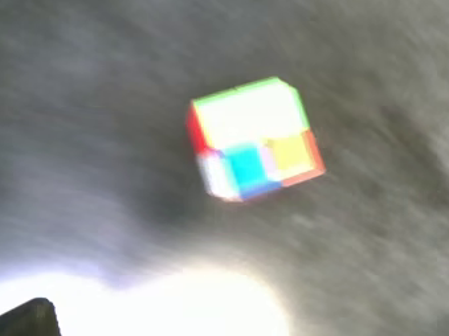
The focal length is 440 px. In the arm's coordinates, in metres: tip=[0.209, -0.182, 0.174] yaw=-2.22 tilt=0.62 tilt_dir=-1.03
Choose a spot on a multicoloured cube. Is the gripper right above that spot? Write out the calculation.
Multicoloured cube: at (256, 139)
Where the gripper would land: (195, 248)
Offset right in the picture ~ 0.025 m
Offset up in the picture ~ 0.062 m
Picture right, in the arm's axes = (cos(yaw), sin(yaw)) = (cos(-2.22), sin(-2.22)) = (-0.605, -0.797)
Picture up, in the arm's axes = (-sin(yaw), cos(yaw)) = (0.797, -0.605)
Move = offset right * picture right + offset up * picture up = 0.025 * (-0.605, -0.797) + 0.062 * (0.797, -0.605) = (0.034, -0.057) m
Goal = tip + move = (0.209, -0.182) + (0.034, -0.057) = (0.243, -0.239) m
Length of the move = sqrt(0.034**2 + (-0.057)**2) = 0.066 m
Lined up (within 0.02 m)? 0.066 >= 0.02, so no
